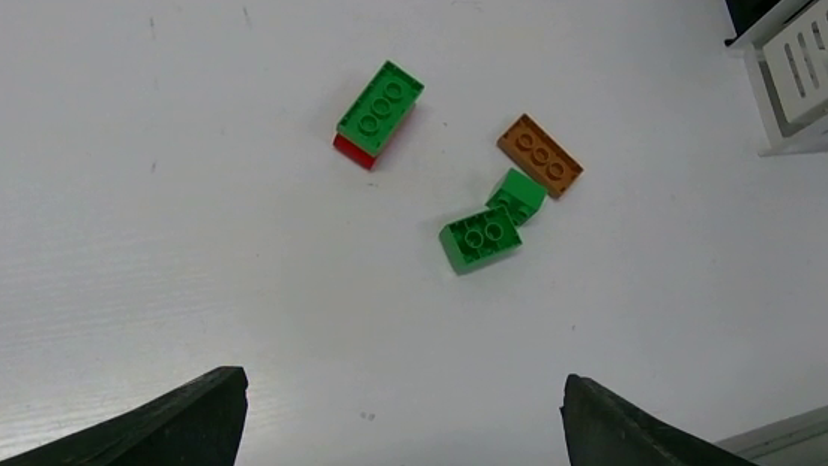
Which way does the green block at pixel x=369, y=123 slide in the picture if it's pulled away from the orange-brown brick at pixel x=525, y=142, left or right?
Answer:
left
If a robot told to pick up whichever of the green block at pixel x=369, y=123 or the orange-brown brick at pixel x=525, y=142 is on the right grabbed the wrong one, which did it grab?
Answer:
the green block
